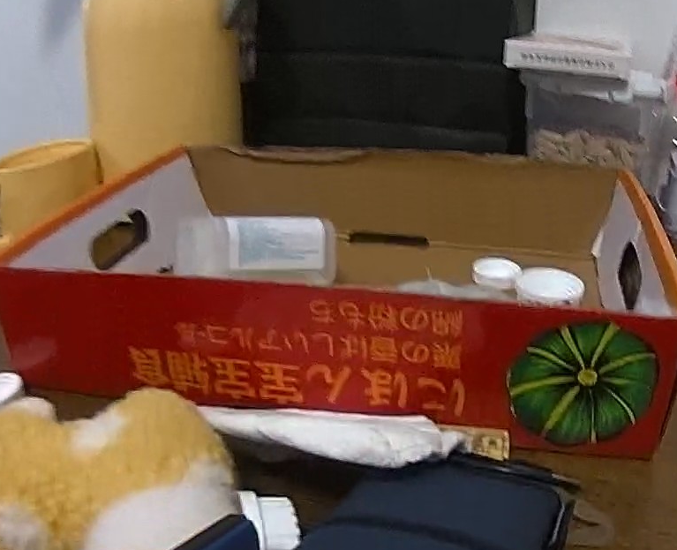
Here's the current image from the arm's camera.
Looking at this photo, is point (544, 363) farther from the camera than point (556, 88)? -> no
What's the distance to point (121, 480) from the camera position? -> I'd estimate 17.8 cm.
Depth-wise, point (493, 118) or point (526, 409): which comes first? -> Point (526, 409), it seems.
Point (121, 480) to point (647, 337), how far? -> Looks like 18.5 cm.
